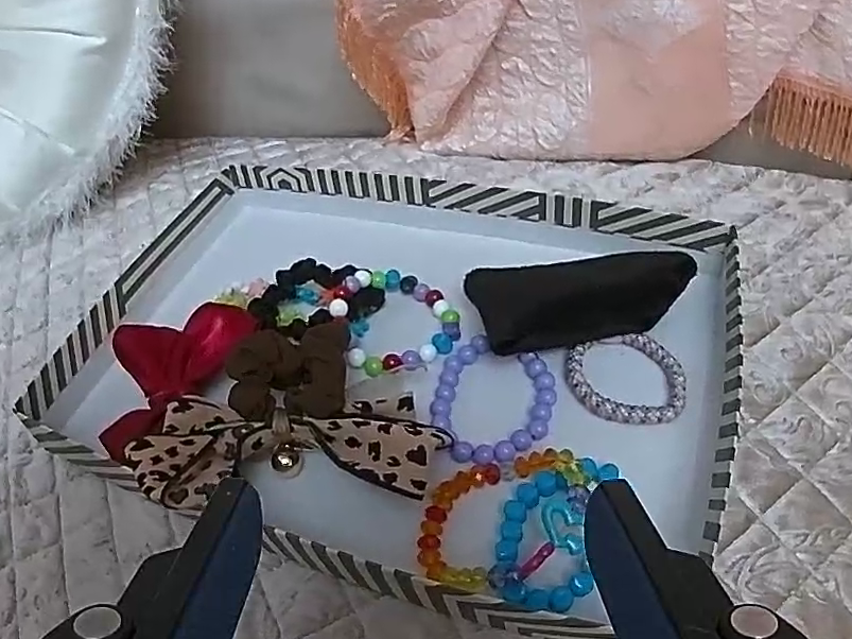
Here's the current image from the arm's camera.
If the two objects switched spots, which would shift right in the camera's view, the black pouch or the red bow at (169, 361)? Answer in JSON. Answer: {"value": "the red bow"}
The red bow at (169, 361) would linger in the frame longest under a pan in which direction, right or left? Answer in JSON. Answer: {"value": "left"}
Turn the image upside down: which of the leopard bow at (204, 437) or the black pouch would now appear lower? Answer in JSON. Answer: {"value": "the black pouch"}
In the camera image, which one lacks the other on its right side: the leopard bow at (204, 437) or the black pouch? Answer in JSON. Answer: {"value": "the black pouch"}
